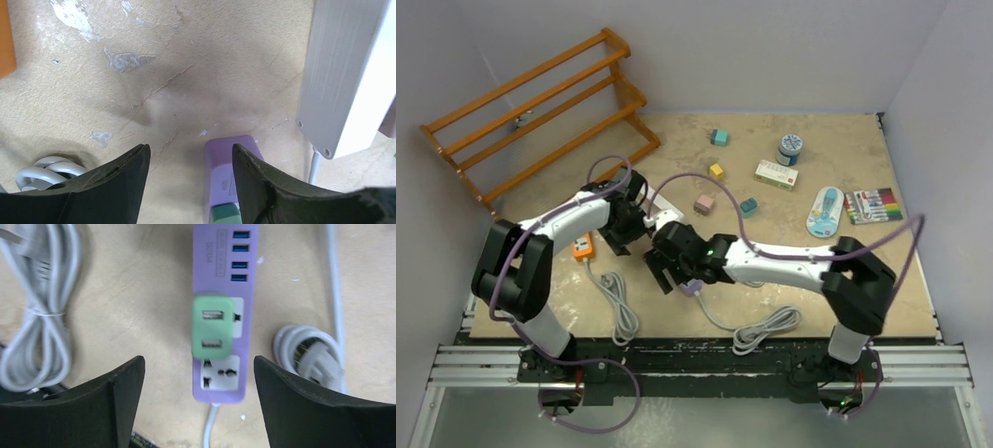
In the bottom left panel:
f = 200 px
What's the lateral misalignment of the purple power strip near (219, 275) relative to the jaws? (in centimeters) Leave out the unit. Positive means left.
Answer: -1.5
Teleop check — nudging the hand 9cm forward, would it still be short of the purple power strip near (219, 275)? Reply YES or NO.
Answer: NO
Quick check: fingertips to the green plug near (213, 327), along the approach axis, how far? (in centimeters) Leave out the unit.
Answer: 0.5
